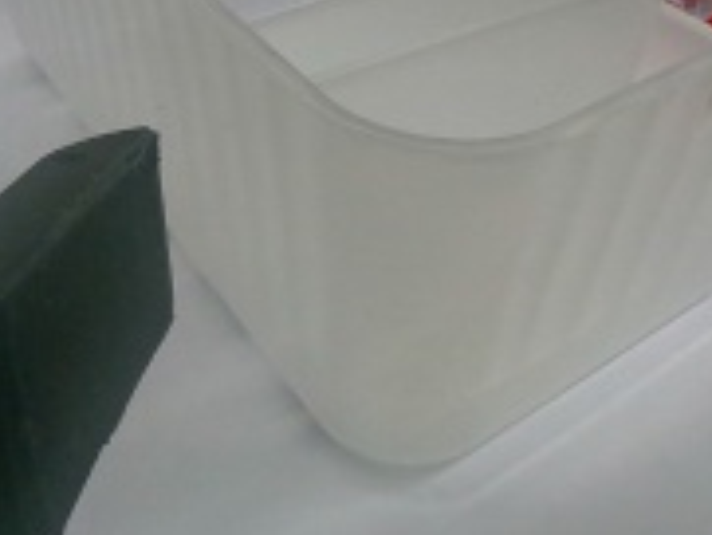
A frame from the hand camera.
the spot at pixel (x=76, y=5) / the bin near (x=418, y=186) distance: 13 centimeters
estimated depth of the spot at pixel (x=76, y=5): 20 centimeters
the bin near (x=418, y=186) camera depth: 11 centimeters
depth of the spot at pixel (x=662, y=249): 17 centimeters
